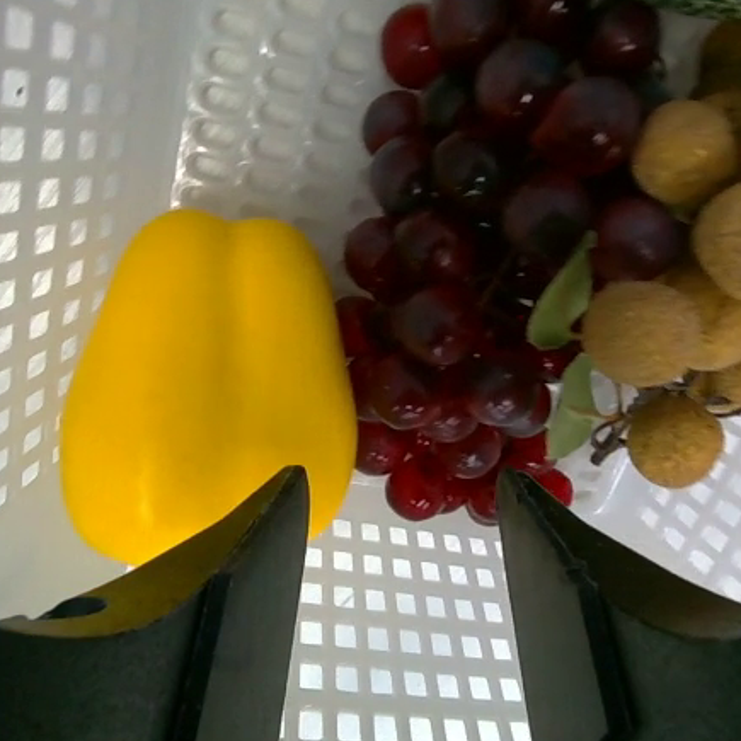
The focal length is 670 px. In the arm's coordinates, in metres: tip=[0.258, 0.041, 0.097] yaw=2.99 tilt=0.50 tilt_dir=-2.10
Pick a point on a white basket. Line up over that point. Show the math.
White basket: at (41, 116)
Spot straight below the gripper: (386, 431)
Error right in the image ≈ -0.071 m
Error up in the image ≈ 0.076 m
Image right, in the arm's axes = (cos(yaw), sin(yaw)) = (cos(2.99), sin(2.99)) = (-0.989, 0.151)
Image up, in the arm's axes = (-sin(yaw), cos(yaw)) = (-0.151, -0.989)
Move = error right * image right + error up * image up = -0.071 * (-0.989, 0.151) + 0.076 * (-0.151, -0.989) = (0.059, -0.086) m
Target = tip + move = (0.258, 0.041) + (0.059, -0.086) = (0.317, -0.045) m
Distance to move = sqrt(0.059^2 + (-0.086)^2) = 0.104 m
Lined up already (within 0.02 m)? 0.104 >= 0.02, so no
